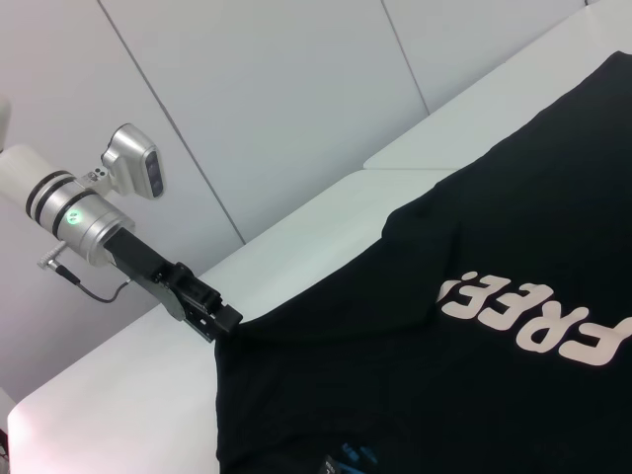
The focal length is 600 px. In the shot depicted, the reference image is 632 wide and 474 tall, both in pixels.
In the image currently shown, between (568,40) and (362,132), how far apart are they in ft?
1.21

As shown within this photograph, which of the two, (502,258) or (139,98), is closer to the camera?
(502,258)

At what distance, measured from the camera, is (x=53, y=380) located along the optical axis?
77.0cm

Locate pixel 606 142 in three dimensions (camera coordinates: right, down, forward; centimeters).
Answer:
(28.6, -9.7, 60.6)

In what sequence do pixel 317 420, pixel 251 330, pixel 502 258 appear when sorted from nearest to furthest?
pixel 317 420, pixel 502 258, pixel 251 330

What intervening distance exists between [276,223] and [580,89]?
1.476 ft

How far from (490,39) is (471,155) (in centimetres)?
40.3

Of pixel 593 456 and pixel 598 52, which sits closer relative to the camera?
pixel 593 456

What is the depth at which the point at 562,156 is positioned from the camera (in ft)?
2.06

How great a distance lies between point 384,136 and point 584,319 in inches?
26.15

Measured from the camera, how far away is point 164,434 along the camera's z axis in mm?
528

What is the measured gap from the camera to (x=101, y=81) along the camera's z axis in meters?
0.83

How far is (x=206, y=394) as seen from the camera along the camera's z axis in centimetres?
55.3

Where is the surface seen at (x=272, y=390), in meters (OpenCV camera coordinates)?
(-0.041, 0.126, 0.498)

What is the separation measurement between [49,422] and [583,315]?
0.56 meters

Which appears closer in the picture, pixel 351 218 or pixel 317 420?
pixel 317 420

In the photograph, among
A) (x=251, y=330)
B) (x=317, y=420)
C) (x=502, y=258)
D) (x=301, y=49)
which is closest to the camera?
(x=317, y=420)

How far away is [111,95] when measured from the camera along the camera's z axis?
2.750ft

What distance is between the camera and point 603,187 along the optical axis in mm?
534

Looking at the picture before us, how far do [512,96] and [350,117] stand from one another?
0.830 ft

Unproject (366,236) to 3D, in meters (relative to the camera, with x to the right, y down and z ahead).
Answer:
(0.053, -0.003, 0.694)

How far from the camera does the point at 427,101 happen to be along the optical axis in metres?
1.04

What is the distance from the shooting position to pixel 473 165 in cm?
72.1
